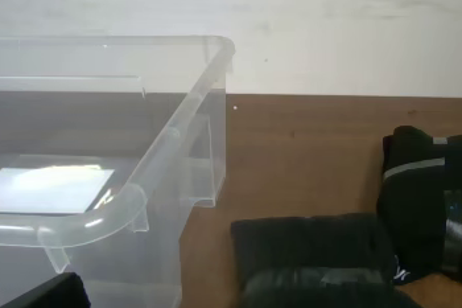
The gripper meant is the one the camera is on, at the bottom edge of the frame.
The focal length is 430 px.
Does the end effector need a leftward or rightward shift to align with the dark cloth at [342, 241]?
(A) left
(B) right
(B)
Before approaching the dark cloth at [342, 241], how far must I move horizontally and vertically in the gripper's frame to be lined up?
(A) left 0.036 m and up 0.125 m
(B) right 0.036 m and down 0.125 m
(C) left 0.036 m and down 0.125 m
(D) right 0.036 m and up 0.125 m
(B)
